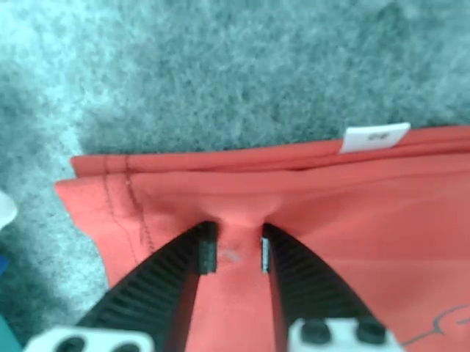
<question>Where, right or left, would the white label @ [376, 136] be in a left-right mirrored copy of the picture?</question>
<answer>left</answer>
<question>Which way does the white label @ [376, 136] travel if it's shoved outward, away from the photo's middle, left or right?</question>
<answer>right</answer>
